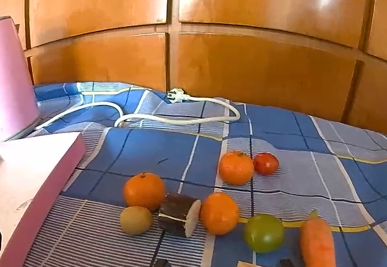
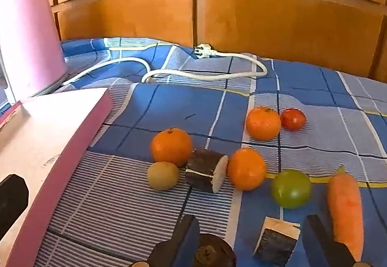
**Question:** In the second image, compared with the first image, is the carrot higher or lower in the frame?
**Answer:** higher

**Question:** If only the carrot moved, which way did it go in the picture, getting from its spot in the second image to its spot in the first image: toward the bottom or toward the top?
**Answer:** toward the bottom

